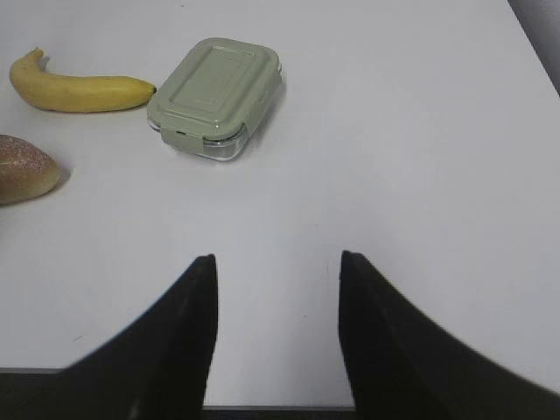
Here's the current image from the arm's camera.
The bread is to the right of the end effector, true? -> No
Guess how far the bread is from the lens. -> Depth: 40.0 centimetres.
